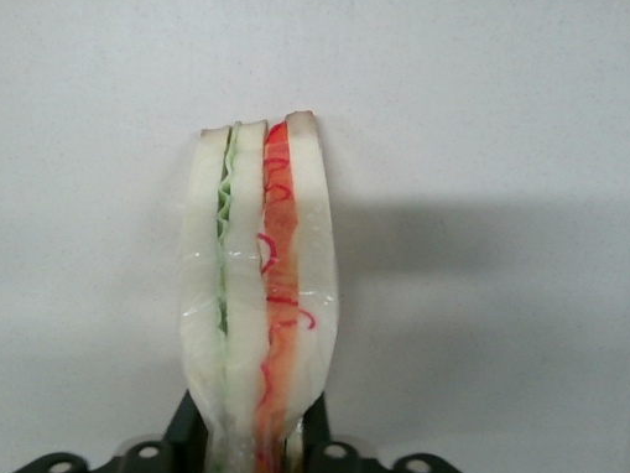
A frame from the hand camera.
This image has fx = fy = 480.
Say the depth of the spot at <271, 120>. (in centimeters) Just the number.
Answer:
19.5
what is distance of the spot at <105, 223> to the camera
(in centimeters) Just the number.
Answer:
20.4
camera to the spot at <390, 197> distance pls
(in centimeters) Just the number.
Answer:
20.2
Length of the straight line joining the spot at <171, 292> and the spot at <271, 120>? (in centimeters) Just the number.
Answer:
8.7
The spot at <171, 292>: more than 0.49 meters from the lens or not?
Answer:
no
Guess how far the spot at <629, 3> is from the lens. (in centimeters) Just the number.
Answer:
18.7
